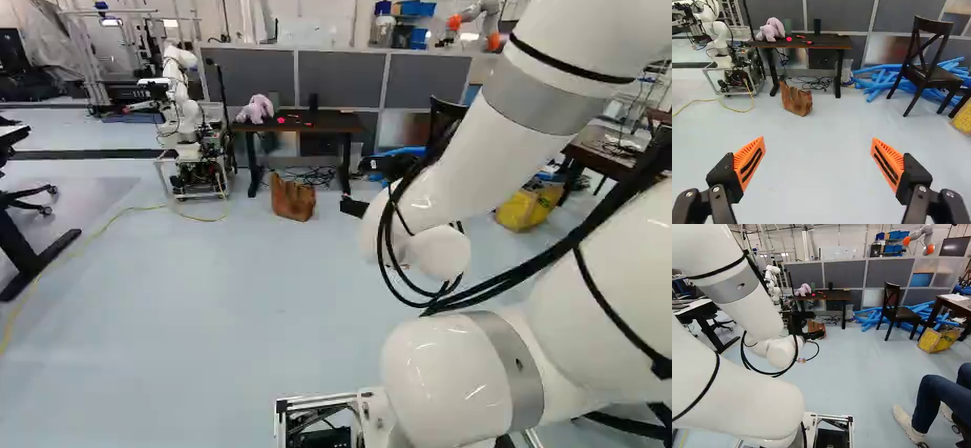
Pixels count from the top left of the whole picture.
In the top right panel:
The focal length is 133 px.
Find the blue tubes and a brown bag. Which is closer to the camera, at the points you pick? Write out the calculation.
Blue tubes: pixel (877, 80), depth: about 177.8 cm
Brown bag: pixel (796, 99), depth: about 138.8 cm
Compare the depths: 138.8 < 177.8
Closer to the camera: brown bag
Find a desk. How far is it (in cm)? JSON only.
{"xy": [830, 43], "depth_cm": 137.7}
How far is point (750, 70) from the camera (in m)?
1.534
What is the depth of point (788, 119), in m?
1.429
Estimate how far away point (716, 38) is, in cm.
131.5
